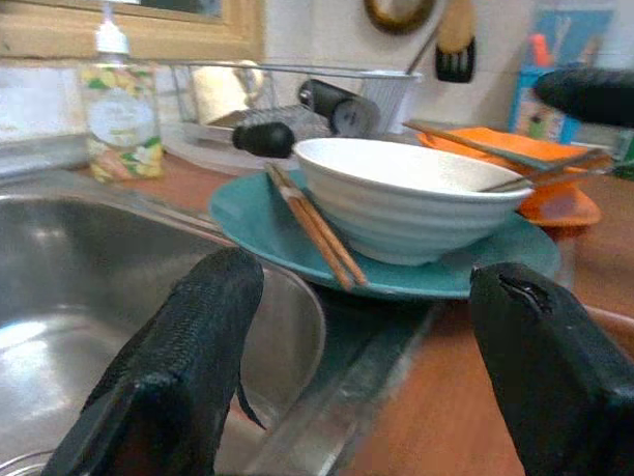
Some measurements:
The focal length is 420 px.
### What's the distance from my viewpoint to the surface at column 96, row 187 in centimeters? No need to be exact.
43 centimeters

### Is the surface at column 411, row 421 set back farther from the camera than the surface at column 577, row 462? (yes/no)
yes

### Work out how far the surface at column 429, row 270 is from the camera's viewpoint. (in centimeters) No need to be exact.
28 centimeters

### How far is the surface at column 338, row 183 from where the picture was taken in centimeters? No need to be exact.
24 centimeters

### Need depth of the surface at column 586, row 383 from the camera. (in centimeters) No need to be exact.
6 centimeters

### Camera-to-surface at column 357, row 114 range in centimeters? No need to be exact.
64 centimeters

